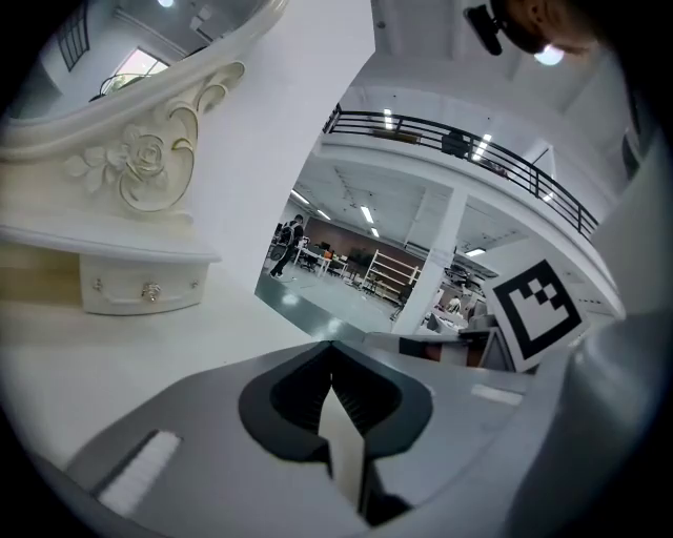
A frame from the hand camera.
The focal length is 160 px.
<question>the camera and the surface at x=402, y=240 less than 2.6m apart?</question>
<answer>nope</answer>
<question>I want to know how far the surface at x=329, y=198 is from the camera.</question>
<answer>4.11m</answer>
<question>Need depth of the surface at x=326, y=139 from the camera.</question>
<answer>2.34m</answer>
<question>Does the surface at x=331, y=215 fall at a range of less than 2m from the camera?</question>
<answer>nope</answer>
